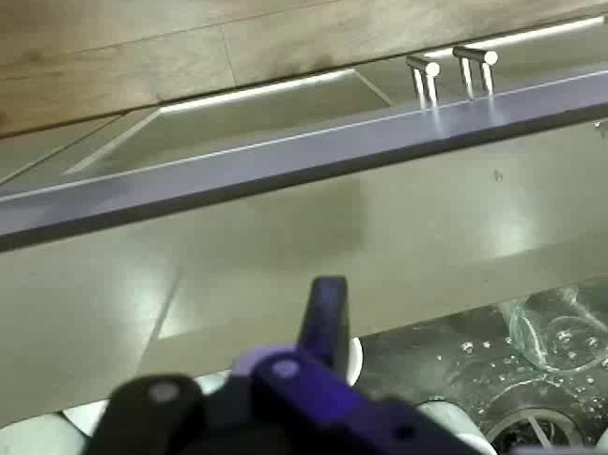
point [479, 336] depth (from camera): 60.2 centimeters.
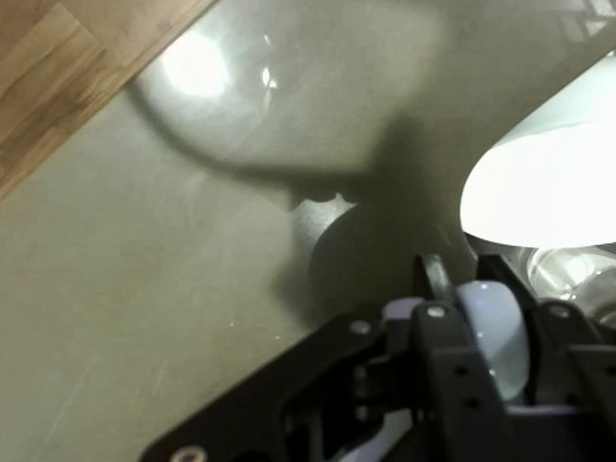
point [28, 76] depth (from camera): 107.4 centimeters.
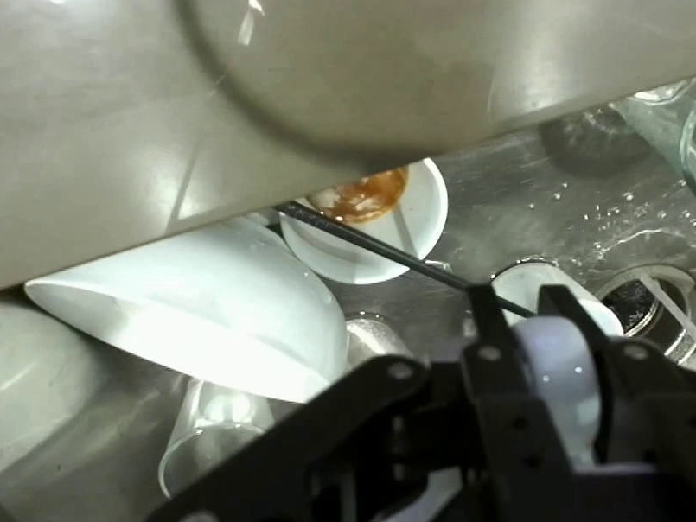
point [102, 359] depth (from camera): 40.1 centimeters.
